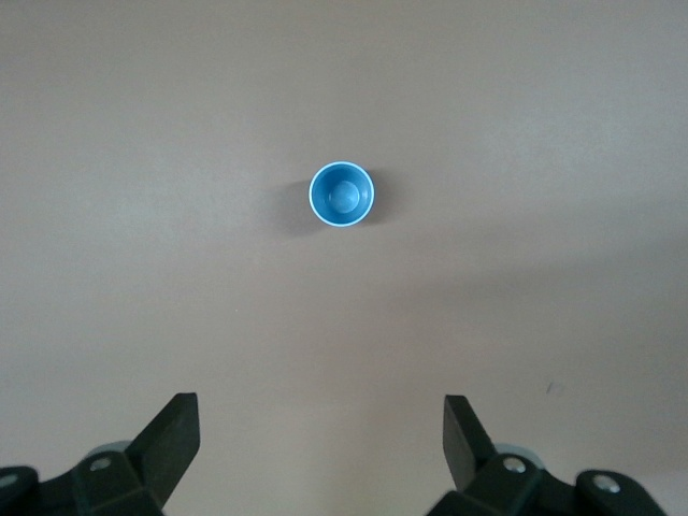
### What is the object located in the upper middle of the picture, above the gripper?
It is a small blue cup.

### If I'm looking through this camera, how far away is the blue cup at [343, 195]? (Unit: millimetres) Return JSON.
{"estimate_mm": 604}

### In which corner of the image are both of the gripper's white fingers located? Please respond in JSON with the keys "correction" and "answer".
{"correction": "The gripper's fingers are black, not white, and they are not both in one corner.", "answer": "One is at the lower left and the other is at the lower right."}

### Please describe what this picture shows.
The picture shows a round, open container resting on a plain, light greyish surface, with the two dark fingers of a gripper visible along the bottom edge.

